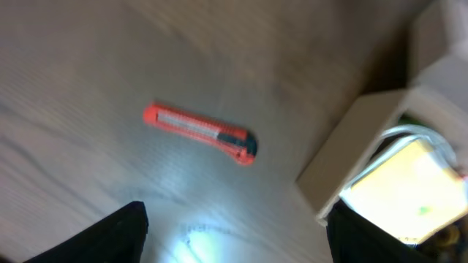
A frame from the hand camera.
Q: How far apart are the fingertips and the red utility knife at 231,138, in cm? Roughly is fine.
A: 19
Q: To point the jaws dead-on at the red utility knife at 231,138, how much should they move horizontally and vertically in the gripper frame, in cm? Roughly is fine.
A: left by 1, then down by 6
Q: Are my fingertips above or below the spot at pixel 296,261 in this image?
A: above
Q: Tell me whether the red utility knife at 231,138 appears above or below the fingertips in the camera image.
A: above
